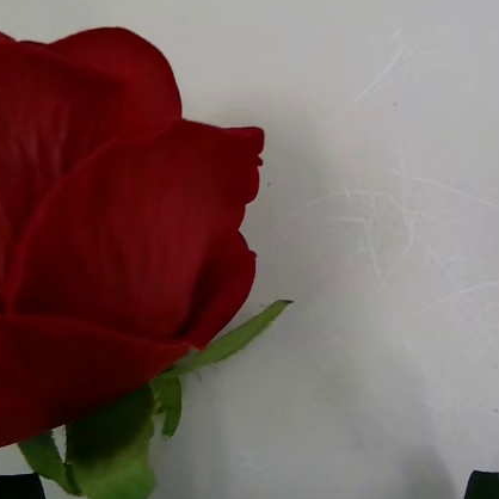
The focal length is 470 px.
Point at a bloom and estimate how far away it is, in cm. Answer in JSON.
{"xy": [81, 230], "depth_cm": 6.6}
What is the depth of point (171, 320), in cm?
8.3
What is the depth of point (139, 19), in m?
0.130
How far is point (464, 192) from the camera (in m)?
0.118
